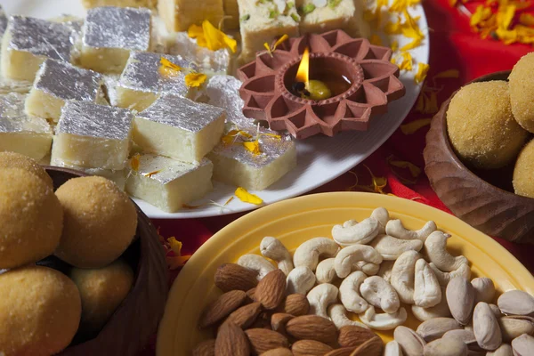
From the clay diya lamp at (319, 84) to the cashew nut at (394, 246) it is 12.6 cm.
For the almond at (312, 328) versus the silver foil covered sweet at (181, 113), closer to the camera is the almond.
The clay diya lamp at (319, 84) is at a depth of 52.9 cm.
The estimated depth of the round yellow sweet ball at (94, 222) from the camera is 37.9 cm.
The z-distance from the camera to the kaju katli piece at (179, 128) is 48.4 cm.
